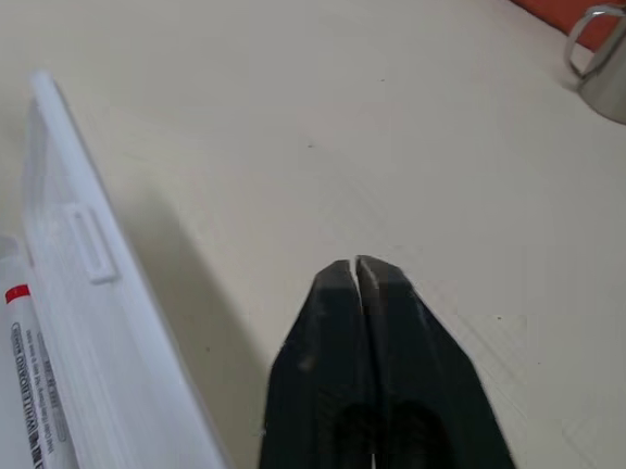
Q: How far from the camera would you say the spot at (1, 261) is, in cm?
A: I'd say 21.5 centimetres.
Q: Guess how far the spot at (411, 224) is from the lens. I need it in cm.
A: Looks like 25.5 centimetres.
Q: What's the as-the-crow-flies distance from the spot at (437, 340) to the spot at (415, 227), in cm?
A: They're about 19.1 centimetres apart.
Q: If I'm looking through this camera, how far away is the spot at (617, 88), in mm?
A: Approximately 321 millimetres.
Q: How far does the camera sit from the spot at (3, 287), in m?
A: The spot at (3, 287) sits about 0.206 metres away.
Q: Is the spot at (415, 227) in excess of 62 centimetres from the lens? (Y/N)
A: N.
